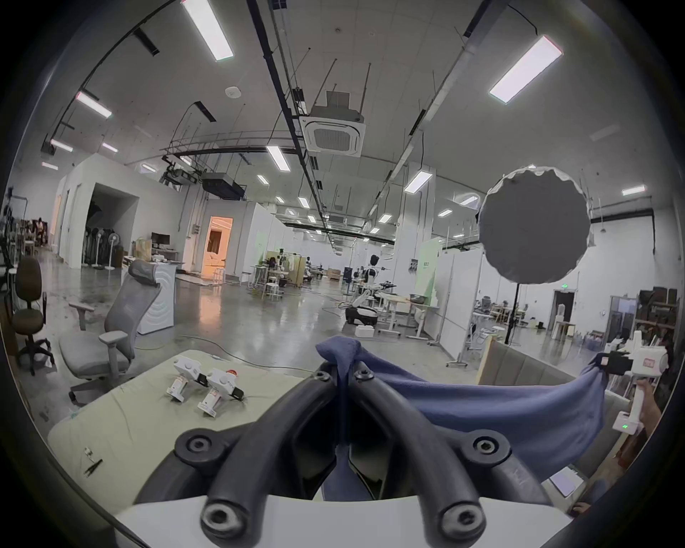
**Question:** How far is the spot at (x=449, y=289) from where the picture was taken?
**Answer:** 343.2cm

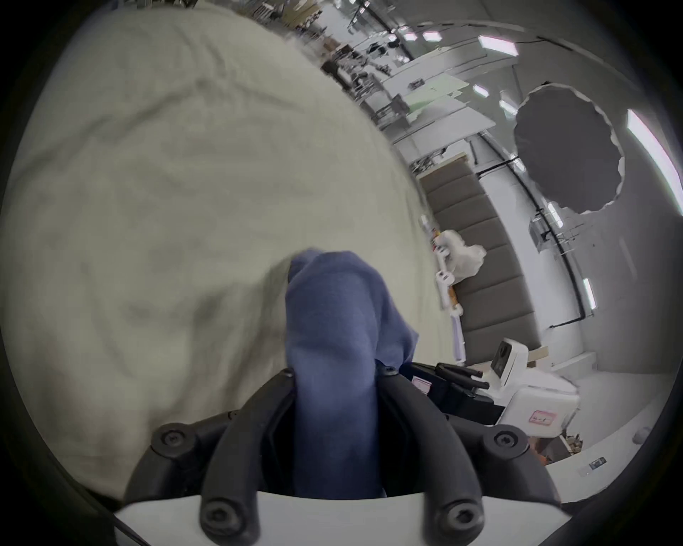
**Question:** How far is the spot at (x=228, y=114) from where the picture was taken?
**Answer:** 14.6cm

